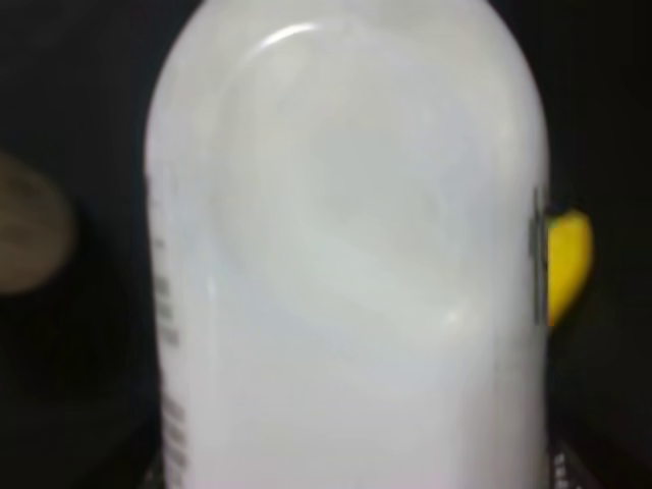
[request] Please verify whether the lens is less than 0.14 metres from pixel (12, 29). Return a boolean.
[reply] false
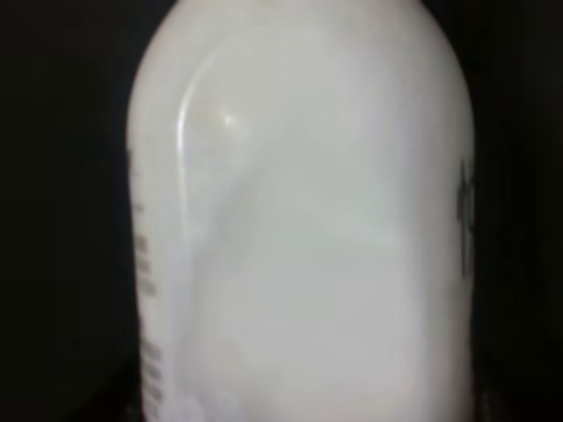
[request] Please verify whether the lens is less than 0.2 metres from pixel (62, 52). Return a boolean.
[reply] true
